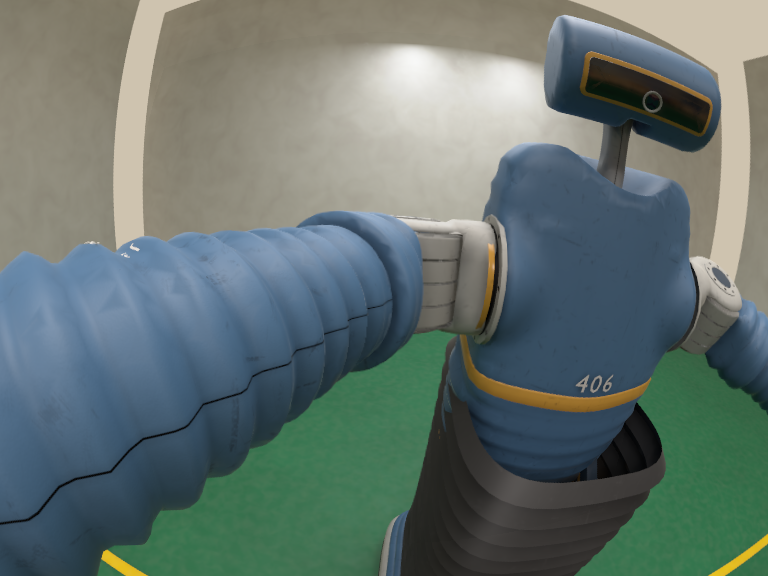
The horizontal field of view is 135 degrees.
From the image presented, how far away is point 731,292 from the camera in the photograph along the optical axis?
11.16 inches

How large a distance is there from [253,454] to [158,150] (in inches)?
183.98

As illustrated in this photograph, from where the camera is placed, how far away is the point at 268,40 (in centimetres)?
321.9

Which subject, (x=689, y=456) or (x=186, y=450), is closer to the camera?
(x=186, y=450)

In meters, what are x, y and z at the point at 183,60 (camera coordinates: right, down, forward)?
(-2.957, -3.355, 3.324)

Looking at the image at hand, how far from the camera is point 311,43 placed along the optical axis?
3.216 meters

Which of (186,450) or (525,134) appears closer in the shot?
(186,450)

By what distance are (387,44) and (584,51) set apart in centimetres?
402.3

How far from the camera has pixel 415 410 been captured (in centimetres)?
173.5

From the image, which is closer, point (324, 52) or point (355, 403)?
point (355, 403)

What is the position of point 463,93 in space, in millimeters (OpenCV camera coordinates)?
(934, -2286, 3279)

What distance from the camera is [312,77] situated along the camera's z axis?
3.360 m

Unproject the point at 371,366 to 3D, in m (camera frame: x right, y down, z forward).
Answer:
(-0.010, 0.062, 0.252)

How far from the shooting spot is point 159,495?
0.066 meters

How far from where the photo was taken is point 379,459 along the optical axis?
1358 millimetres

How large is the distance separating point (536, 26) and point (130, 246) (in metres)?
4.769

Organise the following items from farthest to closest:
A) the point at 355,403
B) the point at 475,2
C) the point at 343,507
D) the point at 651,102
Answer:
1. the point at 475,2
2. the point at 355,403
3. the point at 343,507
4. the point at 651,102

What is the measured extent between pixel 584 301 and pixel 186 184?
4.915 meters

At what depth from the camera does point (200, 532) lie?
2.718 feet

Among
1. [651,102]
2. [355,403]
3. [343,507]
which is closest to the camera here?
[651,102]

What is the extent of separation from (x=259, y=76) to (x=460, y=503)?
4.608 m

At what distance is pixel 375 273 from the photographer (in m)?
0.210

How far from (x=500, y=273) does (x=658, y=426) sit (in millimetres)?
2217
